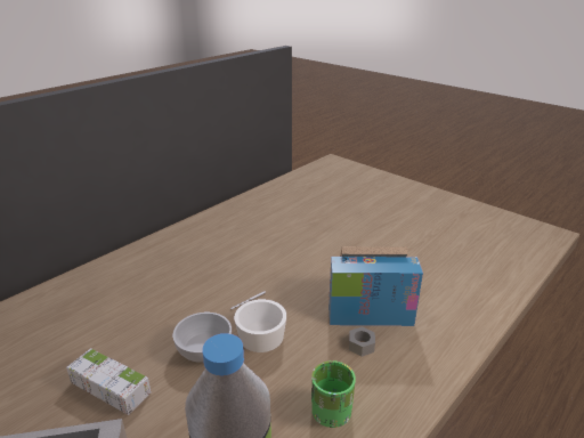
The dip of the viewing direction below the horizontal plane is 30 deg.
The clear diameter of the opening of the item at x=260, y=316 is 0.058 m.
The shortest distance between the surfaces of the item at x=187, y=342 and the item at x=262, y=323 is 0.006 m.
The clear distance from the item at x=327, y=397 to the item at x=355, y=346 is 0.069 m.
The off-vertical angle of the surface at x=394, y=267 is 88 deg.
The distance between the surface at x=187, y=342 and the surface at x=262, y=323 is 0.102 m.
